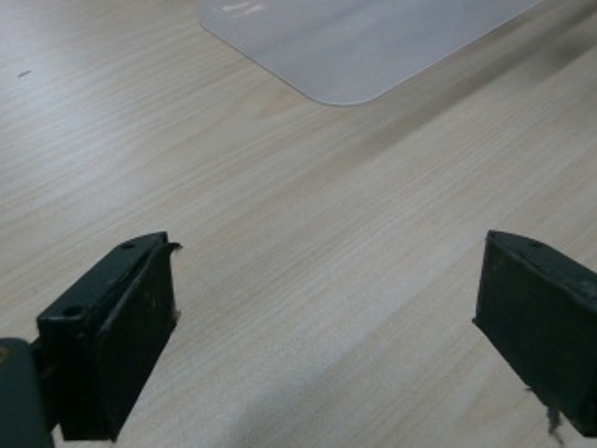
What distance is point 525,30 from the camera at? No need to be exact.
0.28 metres
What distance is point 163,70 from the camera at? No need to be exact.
0.26 metres
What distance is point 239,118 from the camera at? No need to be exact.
0.23 metres
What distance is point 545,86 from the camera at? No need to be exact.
0.24 metres
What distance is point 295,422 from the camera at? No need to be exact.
0.14 metres
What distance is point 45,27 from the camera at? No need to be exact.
0.30 metres
